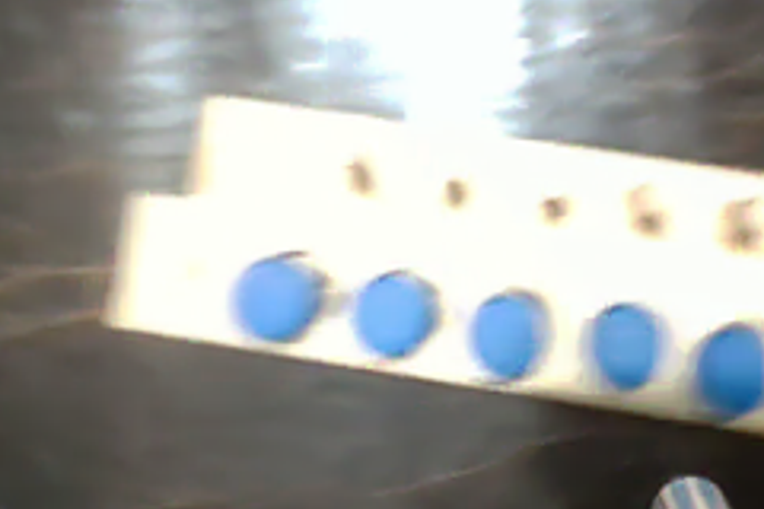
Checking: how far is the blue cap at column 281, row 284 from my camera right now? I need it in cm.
Around 34.0 cm
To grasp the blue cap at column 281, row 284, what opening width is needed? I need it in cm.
Around 2.0 cm
